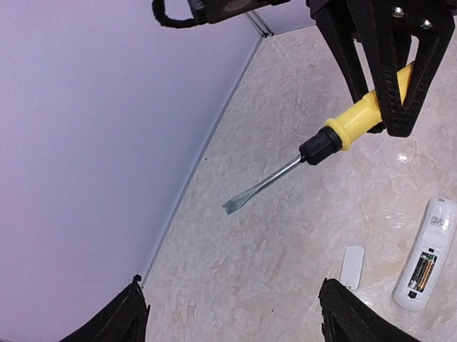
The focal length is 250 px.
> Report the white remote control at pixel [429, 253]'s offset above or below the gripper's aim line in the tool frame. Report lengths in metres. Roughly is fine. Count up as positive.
-0.10
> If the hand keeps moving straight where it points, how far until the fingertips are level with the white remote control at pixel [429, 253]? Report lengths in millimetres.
92
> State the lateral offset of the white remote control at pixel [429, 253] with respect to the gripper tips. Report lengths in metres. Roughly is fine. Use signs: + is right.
+0.23
